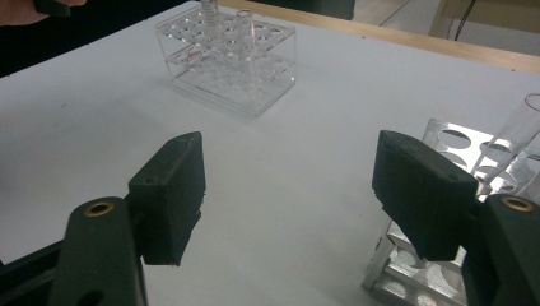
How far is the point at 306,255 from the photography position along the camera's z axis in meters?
0.203

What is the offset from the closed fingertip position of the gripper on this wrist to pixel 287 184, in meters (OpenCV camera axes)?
(0.007, 0.022, 0.137)

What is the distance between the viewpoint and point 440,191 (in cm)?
7.1

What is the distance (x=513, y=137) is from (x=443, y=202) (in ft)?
0.386

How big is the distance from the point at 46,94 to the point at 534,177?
50.9 cm

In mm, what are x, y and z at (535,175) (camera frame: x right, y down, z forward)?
(145, 12, 150)

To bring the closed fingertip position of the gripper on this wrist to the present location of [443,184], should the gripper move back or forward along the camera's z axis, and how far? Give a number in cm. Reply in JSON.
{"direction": "back", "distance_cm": 4.2}

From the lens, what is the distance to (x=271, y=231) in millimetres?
218

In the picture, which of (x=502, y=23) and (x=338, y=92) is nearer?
(x=338, y=92)

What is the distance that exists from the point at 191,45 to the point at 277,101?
11.9cm

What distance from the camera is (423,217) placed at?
78mm

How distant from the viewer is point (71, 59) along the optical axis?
1.463 ft

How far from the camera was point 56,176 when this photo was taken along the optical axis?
0.887 feet

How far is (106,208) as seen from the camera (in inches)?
2.70

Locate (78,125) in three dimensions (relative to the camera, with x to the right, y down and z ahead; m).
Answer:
(-0.226, -0.032, 0.324)

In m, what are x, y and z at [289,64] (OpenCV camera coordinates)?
(0.024, -0.106, 0.332)

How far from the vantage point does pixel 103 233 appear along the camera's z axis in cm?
5.9

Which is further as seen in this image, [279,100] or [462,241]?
[279,100]

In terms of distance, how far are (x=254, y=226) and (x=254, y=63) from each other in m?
0.156

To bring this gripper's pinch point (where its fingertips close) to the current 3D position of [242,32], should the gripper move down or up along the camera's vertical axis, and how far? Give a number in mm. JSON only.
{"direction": "up", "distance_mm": 123}

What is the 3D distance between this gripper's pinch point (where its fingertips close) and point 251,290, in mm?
118

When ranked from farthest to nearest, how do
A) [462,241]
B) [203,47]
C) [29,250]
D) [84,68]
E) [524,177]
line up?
1. [84,68]
2. [203,47]
3. [29,250]
4. [524,177]
5. [462,241]

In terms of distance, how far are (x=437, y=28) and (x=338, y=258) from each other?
62.54 inches

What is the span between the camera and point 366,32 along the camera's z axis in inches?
19.56

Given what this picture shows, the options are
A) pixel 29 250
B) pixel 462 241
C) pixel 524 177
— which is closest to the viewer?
pixel 462 241

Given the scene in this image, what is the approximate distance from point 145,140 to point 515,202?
0.999 ft
